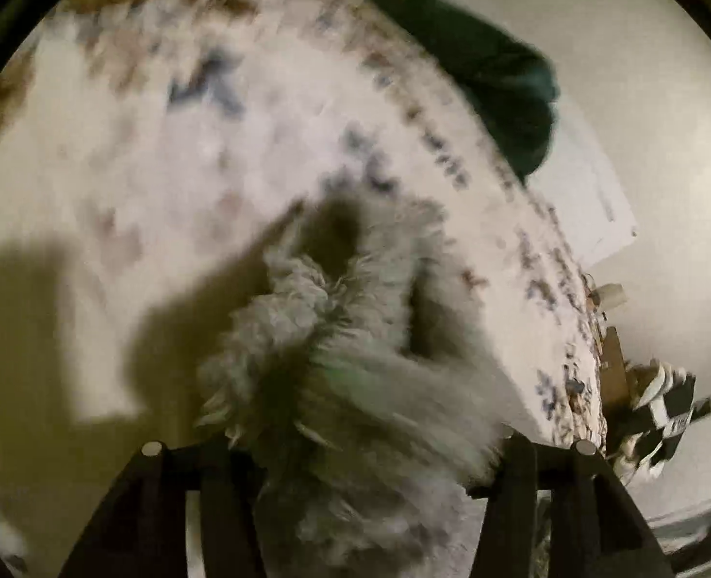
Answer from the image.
Depth comparison between the spot at pixel column 499, row 73 and point column 160, row 366: which is farther? Answer in a sentence.

Between the spot at pixel column 499, row 73 and point column 160, row 366, the one lying at greater depth is the spot at pixel column 499, row 73.

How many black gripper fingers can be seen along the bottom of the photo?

Two

How far does the spot at pixel column 145, row 160 lie from the point of view of this shot? Answer in a sentence.

Measured from the camera, the spot at pixel column 145, row 160 is 10.7 centimeters away.

How far is the spot at pixel column 145, row 160 located from the spot at pixel column 499, row 73? Answer in a sentence.

In the real scene, the spot at pixel column 145, row 160 and the spot at pixel column 499, row 73 are separated by 92.0 centimeters, point to point.

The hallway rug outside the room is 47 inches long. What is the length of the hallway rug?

47 inches

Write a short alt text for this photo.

Fluffy grey item between black gripper fingers

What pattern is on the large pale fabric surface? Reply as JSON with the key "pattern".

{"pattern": "floral"}

